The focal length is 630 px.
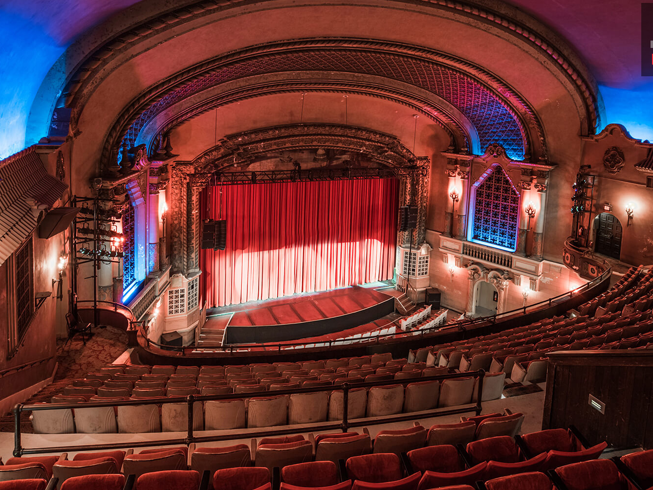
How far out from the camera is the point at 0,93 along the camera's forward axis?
350 inches

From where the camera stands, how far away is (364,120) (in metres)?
19.9

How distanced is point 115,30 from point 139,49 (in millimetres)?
777

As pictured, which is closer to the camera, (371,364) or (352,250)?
(371,364)

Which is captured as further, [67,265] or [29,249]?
[67,265]

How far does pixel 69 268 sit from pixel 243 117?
7495mm

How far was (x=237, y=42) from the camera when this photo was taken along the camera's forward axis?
13.4 m

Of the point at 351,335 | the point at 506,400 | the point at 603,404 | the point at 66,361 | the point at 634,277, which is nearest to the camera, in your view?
the point at 603,404

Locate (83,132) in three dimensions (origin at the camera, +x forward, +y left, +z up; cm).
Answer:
(1239, 470, 217)

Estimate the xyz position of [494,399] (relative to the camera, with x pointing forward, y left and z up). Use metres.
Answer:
(6.86, -1.84, -1.69)

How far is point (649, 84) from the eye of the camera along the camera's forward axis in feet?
46.5

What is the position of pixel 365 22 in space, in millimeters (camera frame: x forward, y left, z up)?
(13491, -841, 4742)

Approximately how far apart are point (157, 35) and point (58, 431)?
7.65m

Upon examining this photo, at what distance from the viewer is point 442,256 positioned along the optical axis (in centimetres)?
2153

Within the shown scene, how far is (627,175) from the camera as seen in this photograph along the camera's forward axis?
15779mm

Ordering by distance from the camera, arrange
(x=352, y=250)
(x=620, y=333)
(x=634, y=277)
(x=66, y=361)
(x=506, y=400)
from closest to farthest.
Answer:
(x=506, y=400) < (x=620, y=333) < (x=66, y=361) < (x=634, y=277) < (x=352, y=250)

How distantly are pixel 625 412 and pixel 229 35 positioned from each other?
10.5m

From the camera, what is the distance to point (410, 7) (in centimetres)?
1243

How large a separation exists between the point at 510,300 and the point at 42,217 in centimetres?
1435

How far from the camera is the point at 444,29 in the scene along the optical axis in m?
14.0

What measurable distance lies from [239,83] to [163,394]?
10914 millimetres

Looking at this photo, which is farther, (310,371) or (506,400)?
(310,371)

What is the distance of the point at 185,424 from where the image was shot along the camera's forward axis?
20.4 feet
